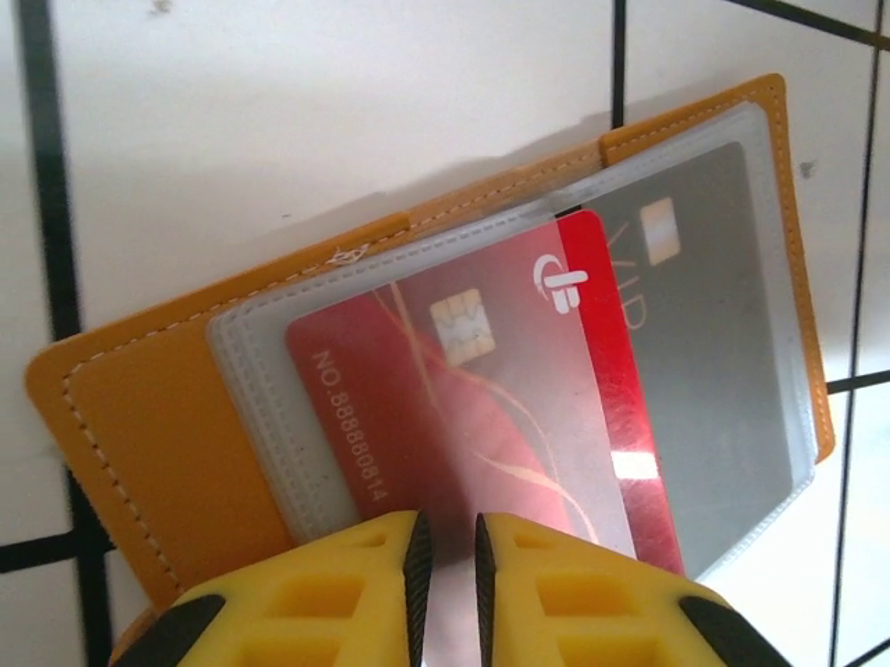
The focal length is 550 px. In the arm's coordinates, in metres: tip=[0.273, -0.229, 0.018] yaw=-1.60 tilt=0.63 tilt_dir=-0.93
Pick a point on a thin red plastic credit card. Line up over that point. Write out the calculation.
Thin red plastic credit card: pixel (459, 403)
Going straight down, the gripper lands at: (450, 536)
Error right in the image ≈ 0.000 m
Error up in the image ≈ 0.024 m
Image right, in the arm's axes = (cos(yaw), sin(yaw)) = (cos(-1.60), sin(-1.60)) = (-0.029, -1.000)
Image up, in the arm's axes = (-sin(yaw), cos(yaw)) = (1.000, -0.029)
Move = error right * image right + error up * image up = 0.000 * (-0.029, -1.000) + 0.024 * (1.000, -0.029) = (0.024, -0.001) m
Goal = tip + move = (0.273, -0.229) + (0.024, -0.001) = (0.297, -0.230) m
Length of the move = sqrt(0.024^2 + (-0.001)^2) = 0.024 m
Lined up before the move (within 0.02 m)? 0.024 >= 0.02, so no
